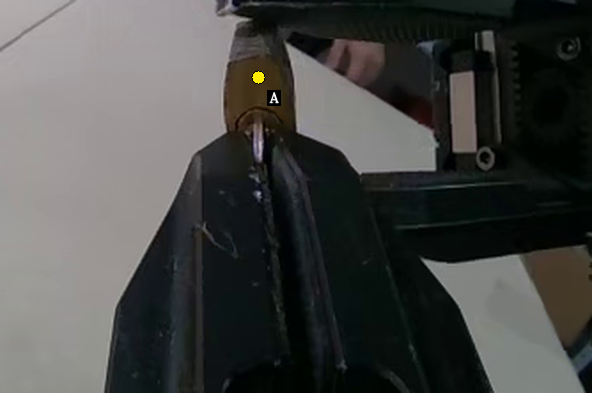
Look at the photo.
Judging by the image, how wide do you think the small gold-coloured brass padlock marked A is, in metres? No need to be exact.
0.01 m
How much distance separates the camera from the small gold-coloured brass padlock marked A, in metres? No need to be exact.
0.11 m
